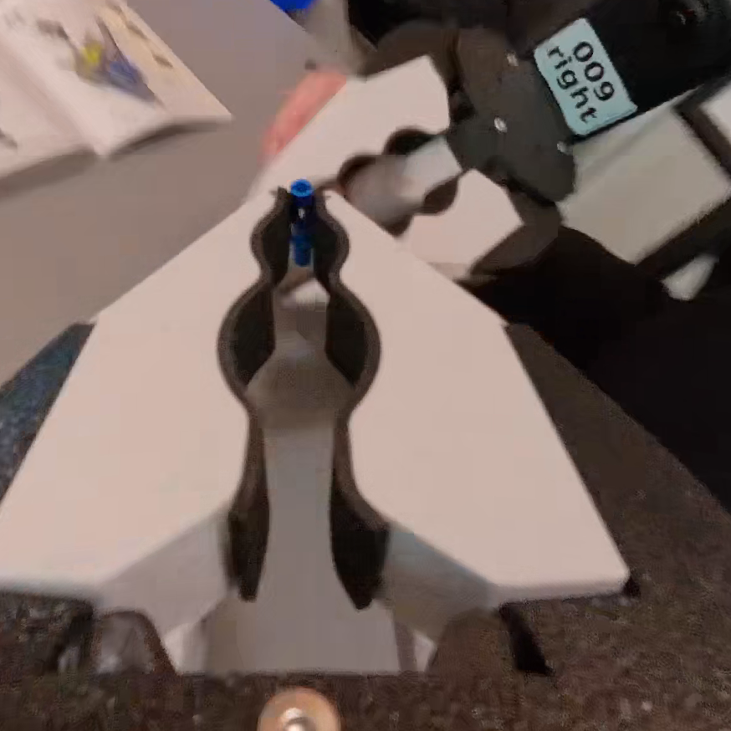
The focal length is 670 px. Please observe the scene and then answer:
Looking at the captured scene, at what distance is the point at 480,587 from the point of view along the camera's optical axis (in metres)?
0.069

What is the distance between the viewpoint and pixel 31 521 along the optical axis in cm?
7.0

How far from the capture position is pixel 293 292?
0.303 m

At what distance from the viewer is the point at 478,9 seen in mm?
931

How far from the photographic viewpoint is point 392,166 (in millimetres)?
226

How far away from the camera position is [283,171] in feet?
0.569

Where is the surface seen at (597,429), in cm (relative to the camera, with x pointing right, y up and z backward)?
(2.7, -0.6, -8.6)

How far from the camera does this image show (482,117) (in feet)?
0.759

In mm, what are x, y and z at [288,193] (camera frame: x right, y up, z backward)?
(-16, 35, -130)

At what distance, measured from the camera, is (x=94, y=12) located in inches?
12.56

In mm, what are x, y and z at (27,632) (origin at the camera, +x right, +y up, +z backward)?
(-30, -23, -62)

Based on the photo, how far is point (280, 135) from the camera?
0.894ft
